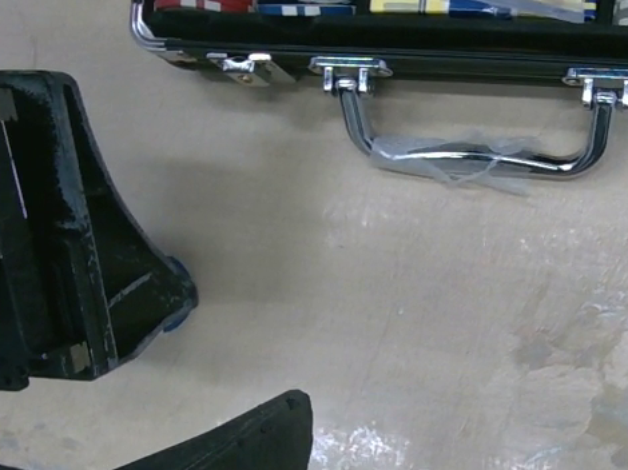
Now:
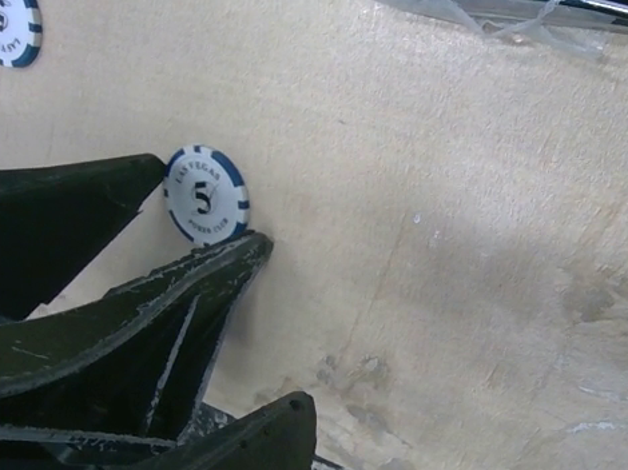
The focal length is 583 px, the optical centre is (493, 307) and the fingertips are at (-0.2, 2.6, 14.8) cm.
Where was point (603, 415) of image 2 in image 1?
[553, 442]
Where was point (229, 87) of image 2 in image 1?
[248, 228]
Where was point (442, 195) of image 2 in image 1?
[420, 291]
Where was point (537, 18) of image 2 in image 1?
[485, 170]
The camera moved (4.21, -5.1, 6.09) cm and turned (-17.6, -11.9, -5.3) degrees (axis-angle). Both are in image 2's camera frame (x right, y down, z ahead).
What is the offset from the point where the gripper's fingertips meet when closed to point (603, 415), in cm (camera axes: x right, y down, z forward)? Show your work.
Same point in image 1: (553, 442)
Lens distortion: small
Corrected for the turn = (553, 442) rotated by (17.6, 11.9, 5.3) degrees = (673, 273)
Parallax in y = 273 − 415 = -142 px
Pixels from centre = 273 − 307 = -34 px
Depth = (focal length × move down − pixels from centre × move ahead) / parallax = (583 × (-5.1) − (-34) × 6.09) / (-142) = (-2973.3 − (-207.06)) / (-142) = -2766.24 / (-142) = 19.5 cm
Right of the camera = (x − centre x) × depth / focal length = (603 − 493) × 19.5 / 583 = 3.7 cm
Down from the camera = (y − centre y) × depth / focal length = (415 − 307) × 19.5 / 583 = 3.6 cm
From the fingertips = (right, down, depth) − fingertips = (3.7, 3.6, 19.5) − (-0.2, 2.6, 14.8) = (3.9, 1.0, 4.7) cm
Is that point where the fingertips would close? no
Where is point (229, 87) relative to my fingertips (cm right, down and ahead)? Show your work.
Same point in image 1: (248, 228)
Lens distortion: small
Corrected for the turn = (248, 228) rotated by (17.6, 11.9, 5.3) degrees = (382, 24)
Parallax in x = 382 − 229 = 153 px
Pixels from centre = 382 − 493 = -111 px
Depth = (focal length × move right − pixels from centre × move ahead) / parallax = (583 × 4.21 − (-111) × 6.09) / 153 = (2454.43 − (-675.99)) / 153 = 3130.42 / 153 = 20.5 cm
Right of the camera = (x − centre x) × depth / focal length = (229 − 493) × 20.5 / 583 = -9.3 cm
Down from the camera = (y − centre y) × depth / focal length = (87 − 307) × 20.5 / 583 = -7.7 cm
From the fingertips = (right, down, depth) − fingertips = (-9.3, -7.7, 20.5) − (-0.2, 2.6, 14.8) = (-9.1, -10.3, 5.7) cm
Is that point where the fingertips would close? no
